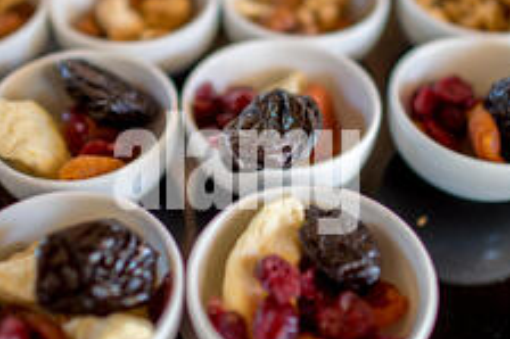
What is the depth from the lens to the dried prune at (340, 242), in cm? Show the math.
Edge pixels: (339, 208), (339, 288)
True span across the view ≈ 2.4 cm
Apparent span = 288 - 208 = 80 px
Focal length ≈ 800 px
Distance = focal length × true span / apparent span = 800 × 2.4 / 80 = 24.0 cm
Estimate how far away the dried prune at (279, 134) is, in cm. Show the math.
Edge pixels: (224, 129), (321, 129)
True span across the view ≈ 3.2 cm
Apparent span = 321 - 224 = 97 px
Distance = focal length × true span / apparent span = 800 × 3.2 / 97 = 26.4 cm
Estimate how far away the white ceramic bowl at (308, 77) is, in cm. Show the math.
Edge pixels: (184, 116), (382, 116)
True span across the view ≈ 7.5 cm
Apparent span = 382 - 184 = 198 px
Distance = focal length × true span / apparent span = 800 × 7.5 / 198 = 30.3 cm
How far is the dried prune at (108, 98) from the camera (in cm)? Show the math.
Edge pixels: (57, 66), (156, 121)
True span across the view ≈ 4.1 cm
Apparent span = √((156 - 57)² + (121 - 66)²) = 113 px
Distance = focal length × true span / apparent span = 800 × 4.1 / 113 = 29.0 cm
